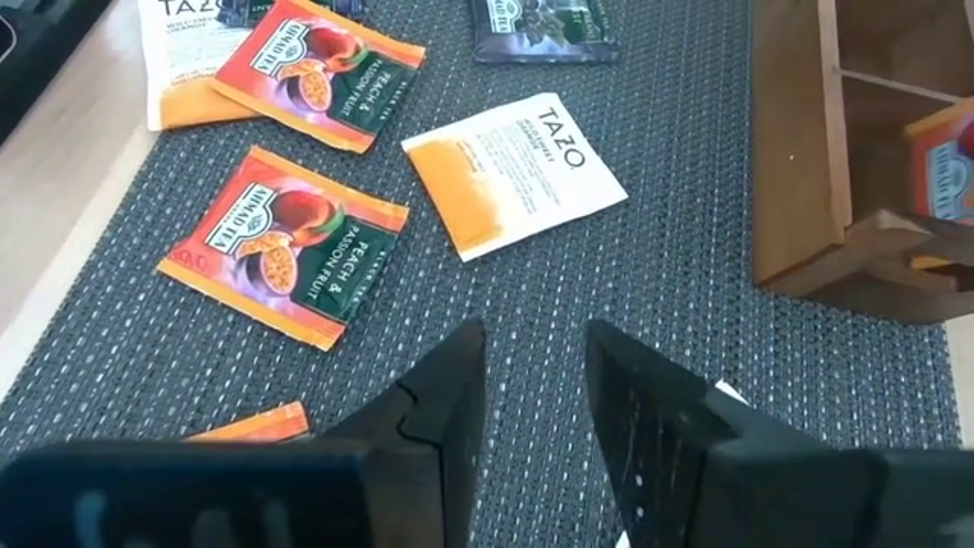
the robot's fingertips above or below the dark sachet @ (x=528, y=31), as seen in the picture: below
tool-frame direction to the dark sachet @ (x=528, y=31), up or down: up
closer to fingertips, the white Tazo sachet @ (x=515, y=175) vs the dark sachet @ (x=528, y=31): the white Tazo sachet
